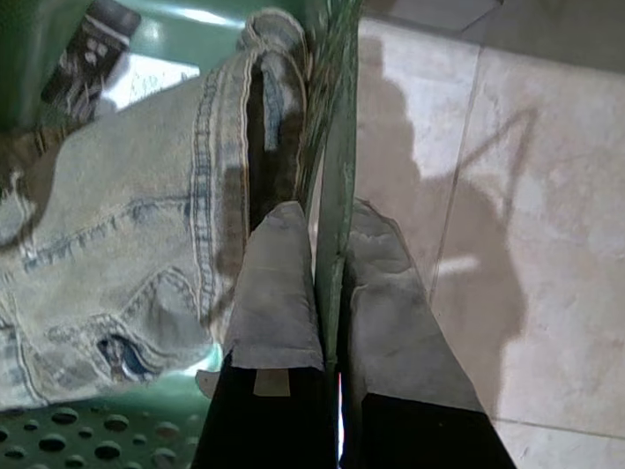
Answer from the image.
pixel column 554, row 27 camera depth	0.610 m
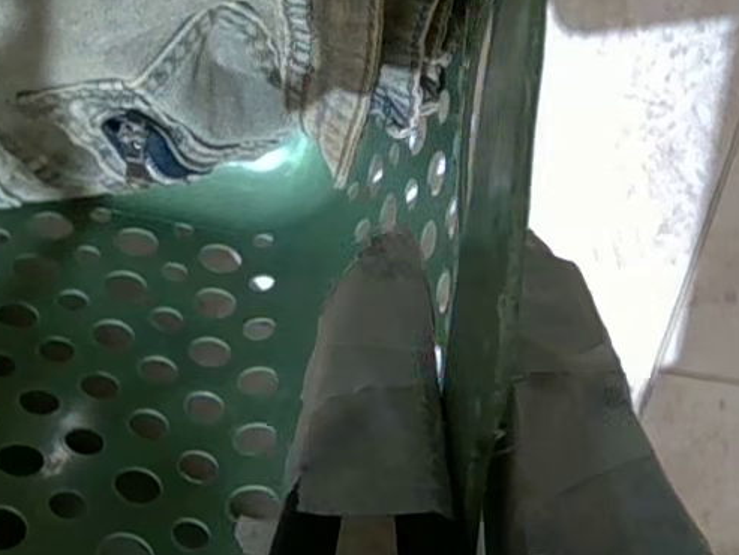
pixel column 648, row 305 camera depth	0.502 m
